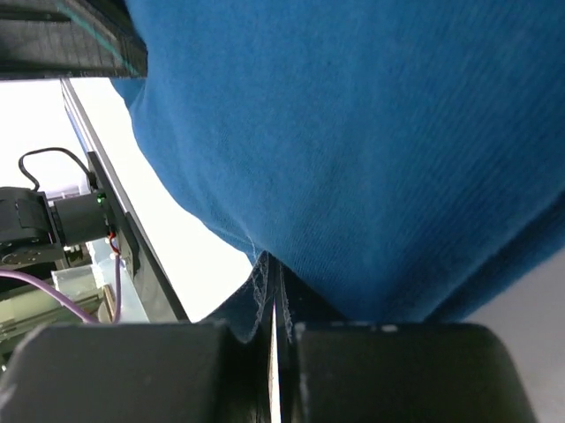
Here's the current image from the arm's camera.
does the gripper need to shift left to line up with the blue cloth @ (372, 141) no
